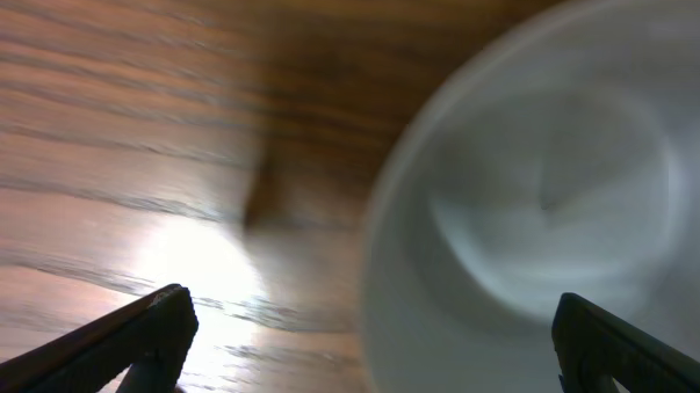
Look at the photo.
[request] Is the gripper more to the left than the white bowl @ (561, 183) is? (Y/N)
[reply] Y.
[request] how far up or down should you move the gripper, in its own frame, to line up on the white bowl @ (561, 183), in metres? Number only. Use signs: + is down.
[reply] -0.020
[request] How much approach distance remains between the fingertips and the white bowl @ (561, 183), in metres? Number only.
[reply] 0.040
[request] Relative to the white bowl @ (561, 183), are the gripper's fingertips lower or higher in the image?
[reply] Lower.
